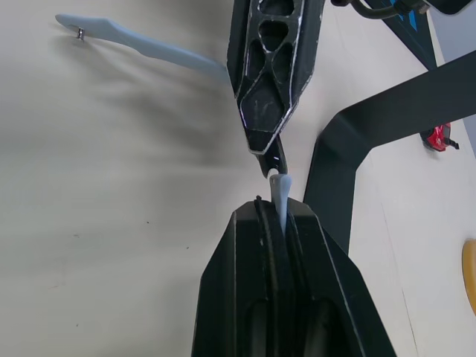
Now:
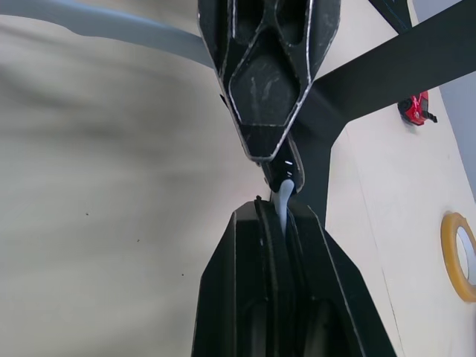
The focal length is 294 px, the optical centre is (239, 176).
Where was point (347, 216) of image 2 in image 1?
[369, 236]
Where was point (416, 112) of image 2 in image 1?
[437, 139]
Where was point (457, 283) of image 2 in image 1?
out of view
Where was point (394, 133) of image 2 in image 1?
[416, 159]
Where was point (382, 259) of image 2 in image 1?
[402, 280]
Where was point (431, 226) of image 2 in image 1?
[452, 251]
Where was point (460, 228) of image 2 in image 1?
out of view
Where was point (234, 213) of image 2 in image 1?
on the gripper
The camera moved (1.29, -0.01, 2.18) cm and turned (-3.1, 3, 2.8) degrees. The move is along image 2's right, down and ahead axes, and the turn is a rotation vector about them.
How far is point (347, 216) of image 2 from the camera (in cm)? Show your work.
Match in image 1: (369, 236)
Lens distortion: small
With the camera's turn undone = (369, 236) rotated by (3.1, -3, -2.8) degrees = (352, 213)
Parallax in x = 352 - 347 = 5 px, too small to triangulate
Depth ≈ 23.6 cm
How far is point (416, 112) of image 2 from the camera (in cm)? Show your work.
Match in image 1: (437, 139)
Lens distortion: small
With the camera's turn undone = (437, 139) rotated by (3.1, -3, -2.8) degrees = (415, 115)
Parallax in y = 115 - 112 = 3 px, too small to triangulate
Depth ≈ 36.8 cm
